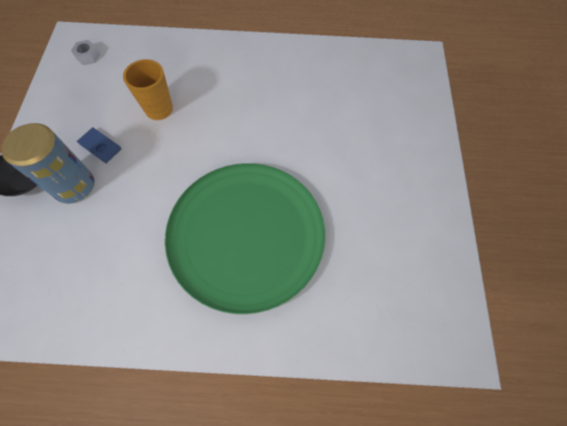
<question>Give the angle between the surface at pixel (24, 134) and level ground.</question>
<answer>0 deg</answer>
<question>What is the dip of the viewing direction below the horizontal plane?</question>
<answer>66 deg</answer>
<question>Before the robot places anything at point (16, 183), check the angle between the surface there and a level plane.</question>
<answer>0 deg</answer>
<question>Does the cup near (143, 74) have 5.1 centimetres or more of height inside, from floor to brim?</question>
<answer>Yes</answer>
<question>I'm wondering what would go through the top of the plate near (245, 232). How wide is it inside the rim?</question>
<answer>23.2 centimetres</answer>
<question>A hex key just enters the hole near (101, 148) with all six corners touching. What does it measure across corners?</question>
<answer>1.8 centimetres</answer>
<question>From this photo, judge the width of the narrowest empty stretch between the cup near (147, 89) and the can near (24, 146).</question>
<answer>12.7 centimetres</answer>
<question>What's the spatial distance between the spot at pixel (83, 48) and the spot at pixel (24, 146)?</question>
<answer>31.7 centimetres</answer>
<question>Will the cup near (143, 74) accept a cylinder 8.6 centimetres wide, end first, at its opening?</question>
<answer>No</answer>
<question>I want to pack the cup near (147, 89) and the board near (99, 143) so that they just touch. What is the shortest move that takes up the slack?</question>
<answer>7.2 centimetres</answer>
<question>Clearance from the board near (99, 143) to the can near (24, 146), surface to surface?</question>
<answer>2.5 centimetres</answer>
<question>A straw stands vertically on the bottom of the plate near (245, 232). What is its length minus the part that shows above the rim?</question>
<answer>1.4 centimetres</answer>
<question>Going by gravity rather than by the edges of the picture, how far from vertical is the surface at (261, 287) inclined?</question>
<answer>89 deg</answer>
